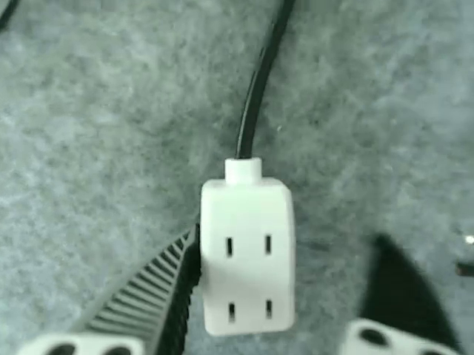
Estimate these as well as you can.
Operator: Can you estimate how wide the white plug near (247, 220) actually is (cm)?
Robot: 2.7cm
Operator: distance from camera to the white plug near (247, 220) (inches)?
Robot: 3.8in
